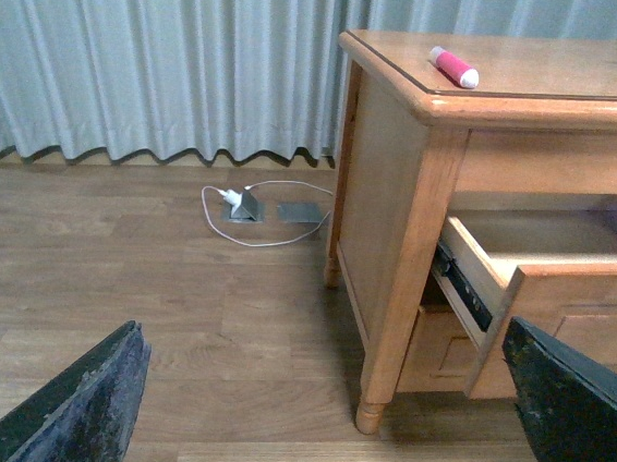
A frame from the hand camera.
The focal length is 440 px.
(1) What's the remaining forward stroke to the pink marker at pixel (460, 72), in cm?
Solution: Close to 31.9 cm.
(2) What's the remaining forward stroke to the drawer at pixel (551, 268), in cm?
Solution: Close to 18.1 cm.
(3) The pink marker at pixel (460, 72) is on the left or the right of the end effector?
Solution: Pretty sure it's right.
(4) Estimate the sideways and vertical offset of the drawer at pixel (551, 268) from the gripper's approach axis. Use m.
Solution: The gripper should go 0.185 m right and 0.093 m down.
